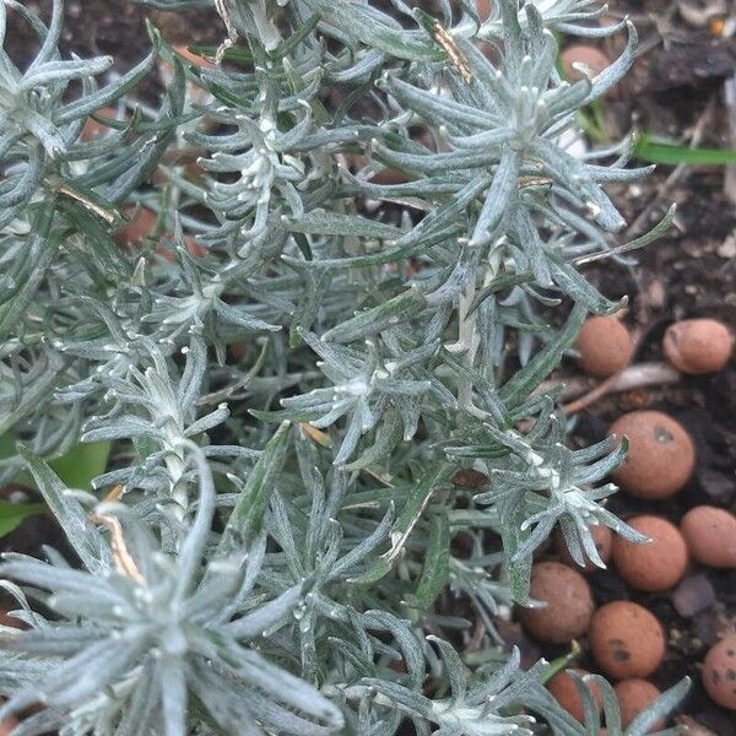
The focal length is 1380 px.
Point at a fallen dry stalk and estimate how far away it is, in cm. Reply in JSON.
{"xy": [612, 384], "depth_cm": 26.6}
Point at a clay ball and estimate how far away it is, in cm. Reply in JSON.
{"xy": [654, 454], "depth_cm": 24.8}
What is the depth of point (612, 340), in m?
0.26
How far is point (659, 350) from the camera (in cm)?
27.2
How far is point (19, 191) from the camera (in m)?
0.19
